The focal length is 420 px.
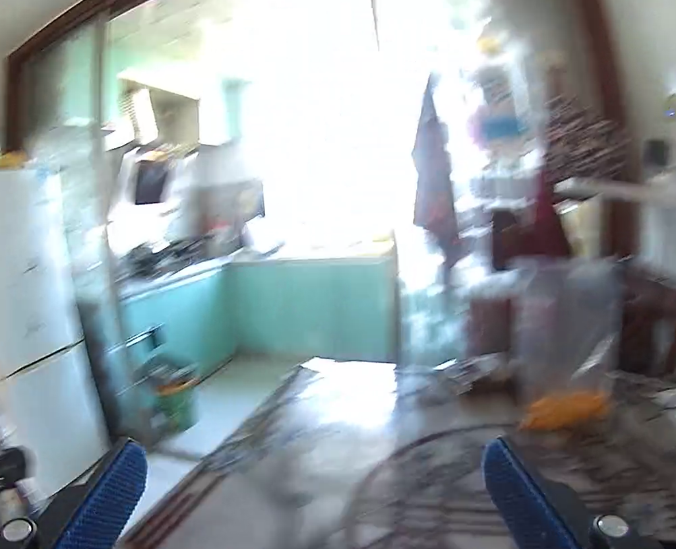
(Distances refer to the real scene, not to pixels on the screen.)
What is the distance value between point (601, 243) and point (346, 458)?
3.508ft

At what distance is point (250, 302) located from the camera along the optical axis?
10.105 feet

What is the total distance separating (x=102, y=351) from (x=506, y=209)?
6.151ft

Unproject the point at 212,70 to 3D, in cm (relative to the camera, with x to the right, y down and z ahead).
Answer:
(-99.3, -170.8, 301.6)

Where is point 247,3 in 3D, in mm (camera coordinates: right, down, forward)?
(-504, -1628, 2041)

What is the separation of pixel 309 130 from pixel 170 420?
2.434 m

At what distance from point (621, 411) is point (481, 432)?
0.902ft

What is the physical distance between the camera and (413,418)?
25.27 inches

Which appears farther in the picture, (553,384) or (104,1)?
(104,1)

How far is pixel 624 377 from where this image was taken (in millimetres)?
692

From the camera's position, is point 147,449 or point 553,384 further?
point 147,449

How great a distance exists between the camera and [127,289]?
2161 mm

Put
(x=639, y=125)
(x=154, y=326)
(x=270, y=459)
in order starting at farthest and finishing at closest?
(x=154, y=326), (x=639, y=125), (x=270, y=459)

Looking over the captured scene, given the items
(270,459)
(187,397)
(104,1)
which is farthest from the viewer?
(187,397)

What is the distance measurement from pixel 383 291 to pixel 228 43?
2.070 m

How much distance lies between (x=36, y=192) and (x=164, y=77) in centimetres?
156.0

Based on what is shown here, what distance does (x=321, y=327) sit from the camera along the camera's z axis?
2.968 meters

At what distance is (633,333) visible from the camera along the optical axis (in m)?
0.890

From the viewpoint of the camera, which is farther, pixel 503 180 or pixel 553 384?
pixel 503 180

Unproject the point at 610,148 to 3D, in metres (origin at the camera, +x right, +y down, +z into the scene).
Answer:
(0.733, -0.360, 0.907)

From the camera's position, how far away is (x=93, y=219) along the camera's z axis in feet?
5.487

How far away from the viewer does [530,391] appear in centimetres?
58.3

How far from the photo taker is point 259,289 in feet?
9.985
